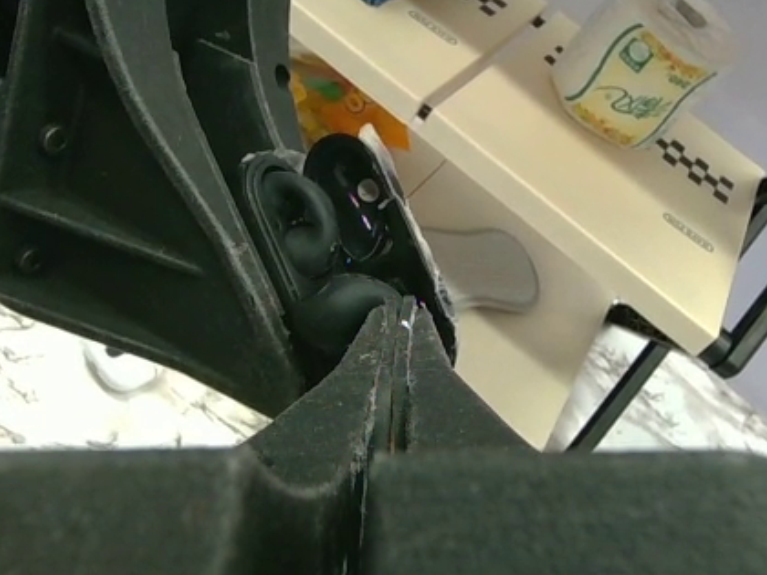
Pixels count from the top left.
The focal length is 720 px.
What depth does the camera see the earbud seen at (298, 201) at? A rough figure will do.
17 centimeters
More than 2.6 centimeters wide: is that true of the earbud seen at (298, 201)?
no
